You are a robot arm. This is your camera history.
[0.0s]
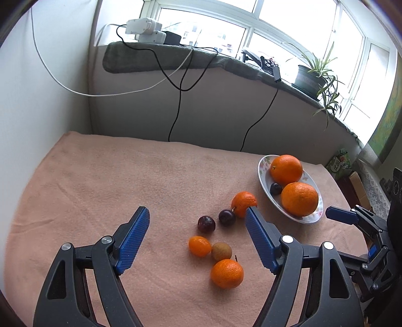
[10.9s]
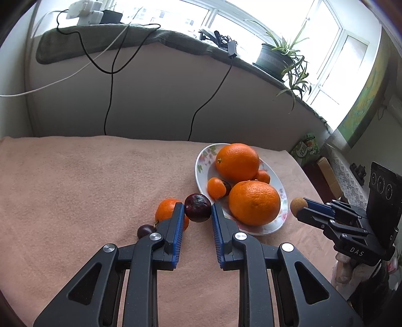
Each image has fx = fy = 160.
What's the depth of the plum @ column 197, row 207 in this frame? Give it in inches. 4.6 in.
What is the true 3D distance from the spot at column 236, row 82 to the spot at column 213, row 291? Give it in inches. 18.3 in.
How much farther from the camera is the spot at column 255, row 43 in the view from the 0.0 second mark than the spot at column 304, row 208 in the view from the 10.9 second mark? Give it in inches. 27.9 in.
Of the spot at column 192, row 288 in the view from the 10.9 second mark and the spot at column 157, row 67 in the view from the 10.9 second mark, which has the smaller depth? The spot at column 192, row 288 in the view from the 10.9 second mark.
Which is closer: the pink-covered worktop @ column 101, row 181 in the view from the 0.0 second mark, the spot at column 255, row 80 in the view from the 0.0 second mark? The pink-covered worktop @ column 101, row 181 in the view from the 0.0 second mark.
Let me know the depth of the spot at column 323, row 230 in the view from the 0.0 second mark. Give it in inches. 9.2 in.
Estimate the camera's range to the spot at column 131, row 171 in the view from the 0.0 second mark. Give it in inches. 9.3 in.
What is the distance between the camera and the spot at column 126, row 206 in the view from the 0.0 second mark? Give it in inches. 7.6 in.
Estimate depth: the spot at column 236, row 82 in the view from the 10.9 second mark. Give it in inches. 15.0 in.
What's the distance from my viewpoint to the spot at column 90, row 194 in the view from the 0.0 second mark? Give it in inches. 7.3 in.
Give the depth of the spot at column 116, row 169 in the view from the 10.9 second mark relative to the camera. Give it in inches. 7.8 in.
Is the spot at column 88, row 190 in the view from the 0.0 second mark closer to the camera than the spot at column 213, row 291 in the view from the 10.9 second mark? No.
